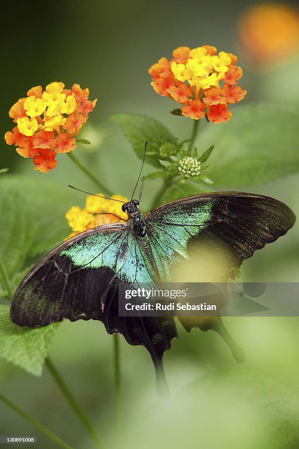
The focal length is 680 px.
- What distance separates the lantana flower cluster at pixel (199, 82) from the camera in mm? Roughly is fine. Digits only.
= 206
- How much is the width of the lantana flower cluster at pixel (199, 82) in mm? Roughly is fine. Digits only.
= 30
